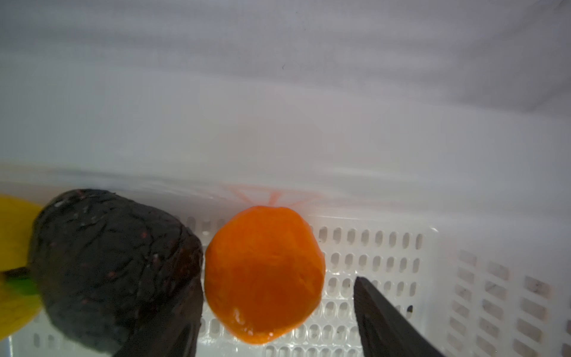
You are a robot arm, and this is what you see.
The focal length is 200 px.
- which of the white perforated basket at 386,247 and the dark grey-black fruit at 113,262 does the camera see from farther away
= white perforated basket
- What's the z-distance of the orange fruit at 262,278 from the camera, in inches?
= 3.4
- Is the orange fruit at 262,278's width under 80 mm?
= yep
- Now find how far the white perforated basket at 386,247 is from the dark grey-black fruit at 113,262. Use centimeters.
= 14.8
